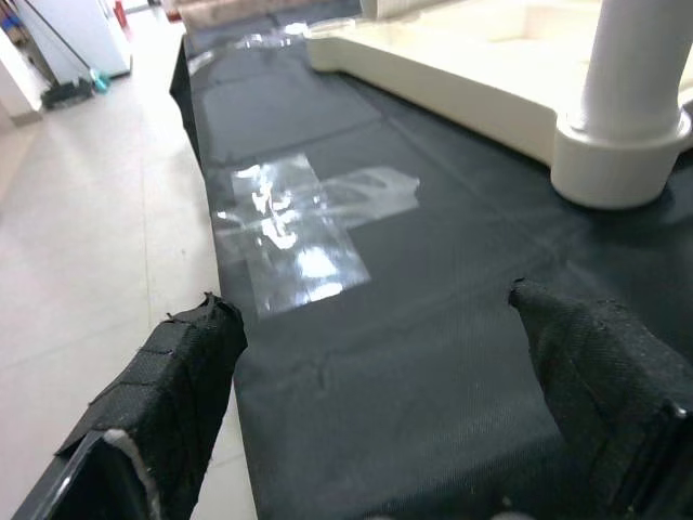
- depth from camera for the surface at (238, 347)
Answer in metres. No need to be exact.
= 0.10
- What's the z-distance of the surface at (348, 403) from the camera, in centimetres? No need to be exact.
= 16
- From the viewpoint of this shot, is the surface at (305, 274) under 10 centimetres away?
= No.
